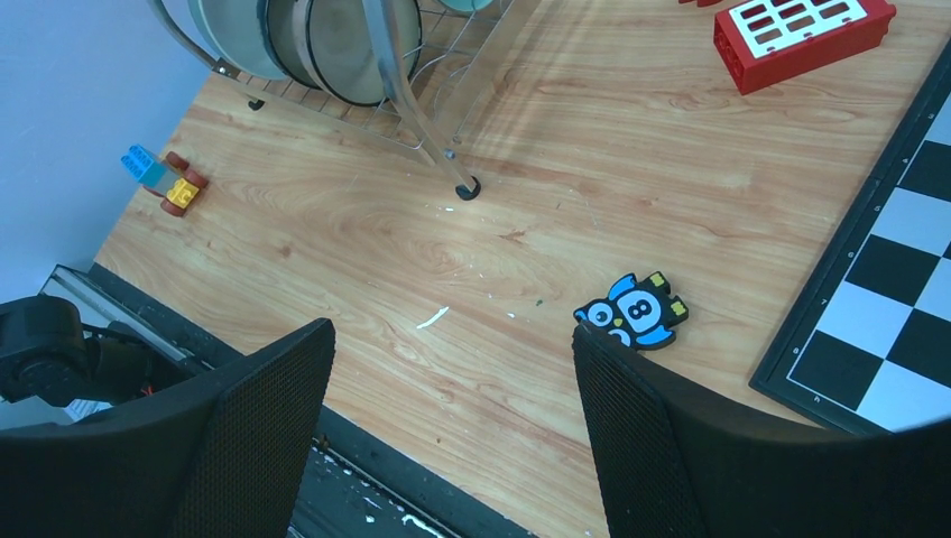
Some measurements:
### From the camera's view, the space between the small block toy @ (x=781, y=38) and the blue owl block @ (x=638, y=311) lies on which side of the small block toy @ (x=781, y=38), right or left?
left

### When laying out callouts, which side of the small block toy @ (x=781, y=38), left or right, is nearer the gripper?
left

